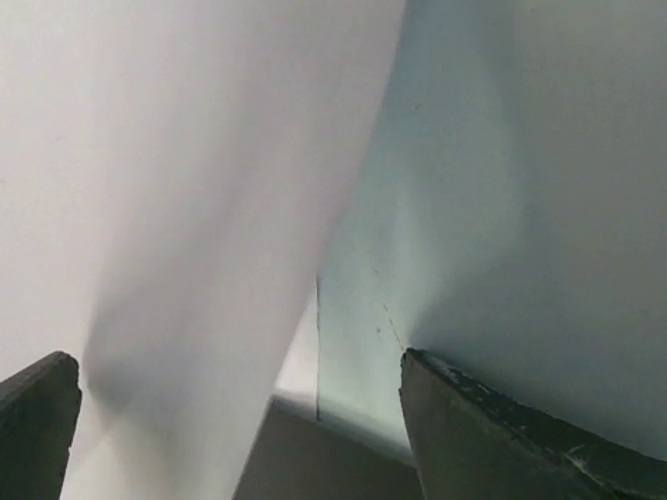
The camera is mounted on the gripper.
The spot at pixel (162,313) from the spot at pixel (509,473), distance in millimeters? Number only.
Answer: 101
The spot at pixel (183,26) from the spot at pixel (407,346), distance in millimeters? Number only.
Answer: 96
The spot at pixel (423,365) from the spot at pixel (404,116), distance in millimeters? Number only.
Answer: 52
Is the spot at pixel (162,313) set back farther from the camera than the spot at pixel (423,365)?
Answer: Yes.
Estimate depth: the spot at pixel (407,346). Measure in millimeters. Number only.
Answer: 147
